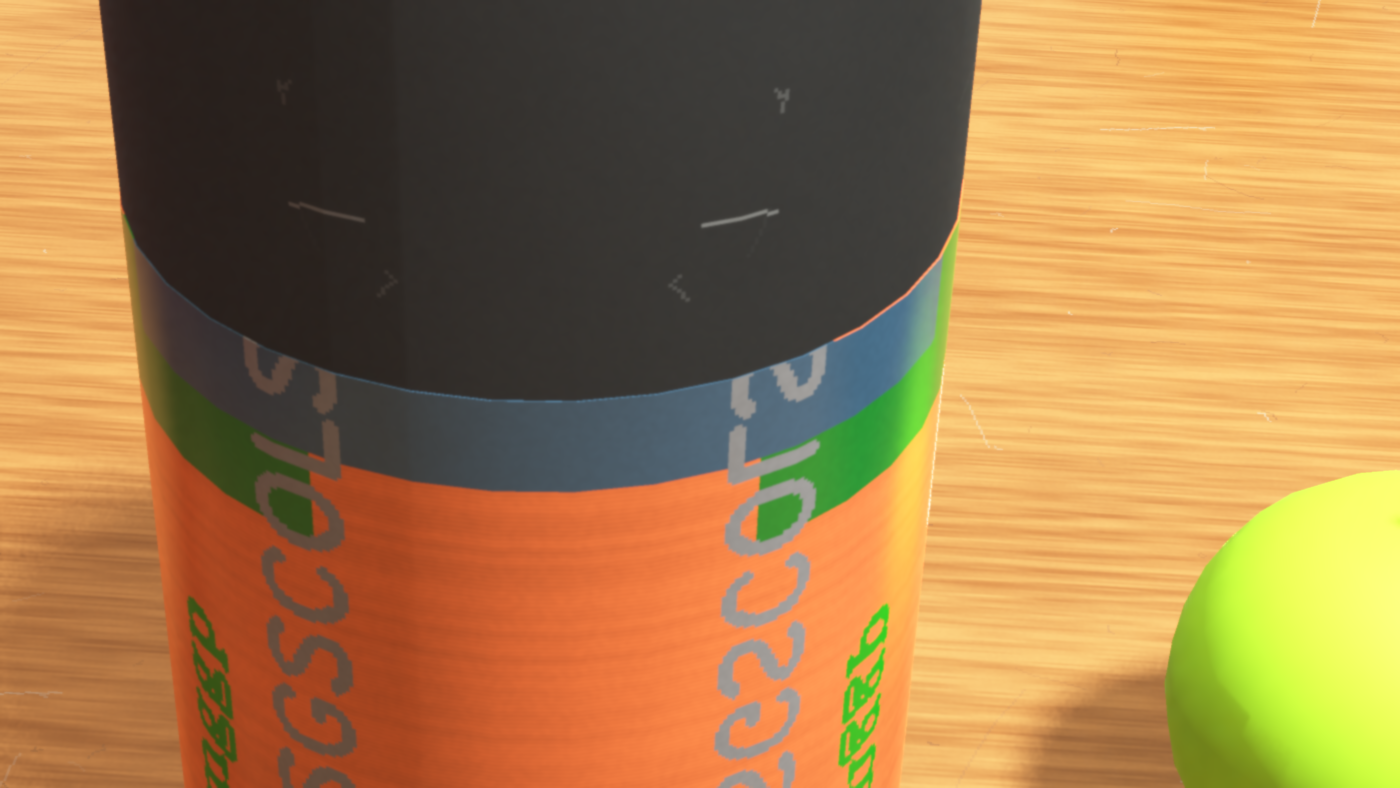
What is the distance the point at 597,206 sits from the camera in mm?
202

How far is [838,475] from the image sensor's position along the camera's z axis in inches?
9.05

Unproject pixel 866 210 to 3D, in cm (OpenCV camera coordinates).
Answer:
(1.3, -1.5, 21.5)

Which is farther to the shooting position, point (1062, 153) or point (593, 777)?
point (1062, 153)

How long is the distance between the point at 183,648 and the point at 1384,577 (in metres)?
0.16

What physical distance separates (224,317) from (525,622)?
3.6 centimetres

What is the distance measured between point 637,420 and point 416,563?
0.078ft

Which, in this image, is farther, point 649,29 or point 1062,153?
point 1062,153

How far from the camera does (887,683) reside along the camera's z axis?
257mm

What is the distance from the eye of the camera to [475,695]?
23.1 cm

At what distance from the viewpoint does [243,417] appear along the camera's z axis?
0.22 m

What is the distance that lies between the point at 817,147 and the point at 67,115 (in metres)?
0.36

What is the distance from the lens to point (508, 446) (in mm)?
214

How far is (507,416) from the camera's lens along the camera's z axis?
0.21m

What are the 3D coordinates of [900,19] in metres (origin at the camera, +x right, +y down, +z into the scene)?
(0.016, -0.029, 0.207)

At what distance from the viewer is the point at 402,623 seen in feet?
0.75

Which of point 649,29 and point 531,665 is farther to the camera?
point 531,665

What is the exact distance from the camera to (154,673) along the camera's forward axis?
1.333 feet

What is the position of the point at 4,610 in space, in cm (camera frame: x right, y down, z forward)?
(-10.9, 3.4, 41.7)

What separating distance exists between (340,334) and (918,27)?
0.169 ft

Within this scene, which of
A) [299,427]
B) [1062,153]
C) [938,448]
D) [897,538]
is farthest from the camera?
[1062,153]

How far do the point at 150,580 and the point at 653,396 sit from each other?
22.8cm

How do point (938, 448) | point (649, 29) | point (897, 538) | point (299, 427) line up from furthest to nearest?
point (938, 448) > point (897, 538) > point (299, 427) > point (649, 29)
